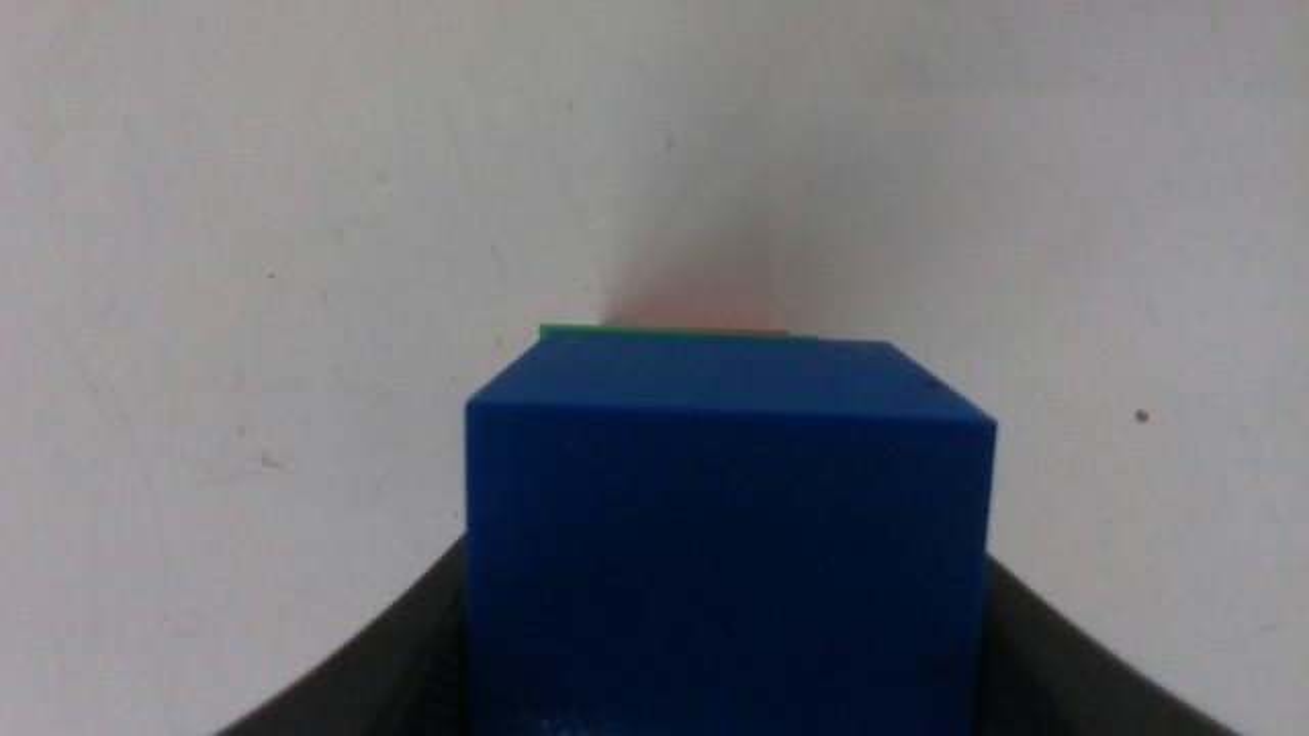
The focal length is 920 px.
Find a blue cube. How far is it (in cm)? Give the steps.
Location: (729, 483)
Opposite edges: (467, 533), (984, 533)
Size in the image = 984 - 467 = 517 px
Real size ≈ 6.3 cm
Depth = focal length * real size / size in the image = 920 * 6.3 / 517 = 11.2 cm
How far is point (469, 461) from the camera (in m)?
0.115
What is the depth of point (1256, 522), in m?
0.265
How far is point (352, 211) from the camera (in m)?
0.266
